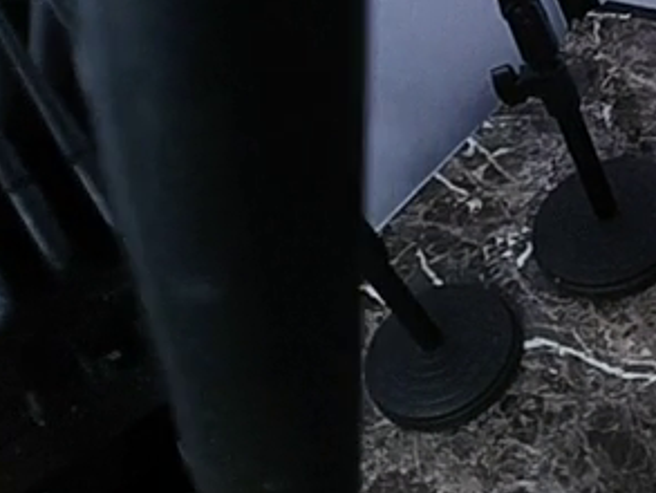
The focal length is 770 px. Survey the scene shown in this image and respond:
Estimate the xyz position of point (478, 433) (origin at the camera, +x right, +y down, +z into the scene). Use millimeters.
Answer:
(91, 116, 459)

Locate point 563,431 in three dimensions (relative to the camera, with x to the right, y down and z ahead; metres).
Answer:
(0.136, 0.111, 0.429)

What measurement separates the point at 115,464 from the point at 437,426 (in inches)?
14.66

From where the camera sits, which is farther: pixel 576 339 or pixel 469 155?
pixel 469 155

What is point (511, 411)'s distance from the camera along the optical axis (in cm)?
45.6

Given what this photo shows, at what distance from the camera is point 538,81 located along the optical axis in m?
0.409

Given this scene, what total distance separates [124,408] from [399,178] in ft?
1.911

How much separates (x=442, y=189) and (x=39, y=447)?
1.739ft

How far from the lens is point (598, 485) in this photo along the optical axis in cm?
39.5

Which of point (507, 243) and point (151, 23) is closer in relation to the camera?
point (151, 23)

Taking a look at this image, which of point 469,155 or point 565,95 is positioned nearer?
point 565,95

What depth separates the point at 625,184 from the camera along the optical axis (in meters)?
0.495

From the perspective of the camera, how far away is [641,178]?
0.494 m

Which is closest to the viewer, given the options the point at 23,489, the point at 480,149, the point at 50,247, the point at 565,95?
the point at 50,247

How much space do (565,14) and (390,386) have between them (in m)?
0.435

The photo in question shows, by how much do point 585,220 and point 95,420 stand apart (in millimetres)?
435

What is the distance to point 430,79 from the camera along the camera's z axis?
26.34 inches

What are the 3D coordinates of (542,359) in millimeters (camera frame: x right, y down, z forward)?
(134, 73, 467)

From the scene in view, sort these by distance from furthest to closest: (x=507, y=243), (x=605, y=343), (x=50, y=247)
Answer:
(x=507, y=243), (x=605, y=343), (x=50, y=247)

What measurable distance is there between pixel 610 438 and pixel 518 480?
5.8 cm

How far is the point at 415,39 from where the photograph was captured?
2.115ft

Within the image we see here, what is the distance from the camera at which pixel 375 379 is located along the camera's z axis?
1.660 feet

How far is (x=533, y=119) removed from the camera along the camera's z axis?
614mm
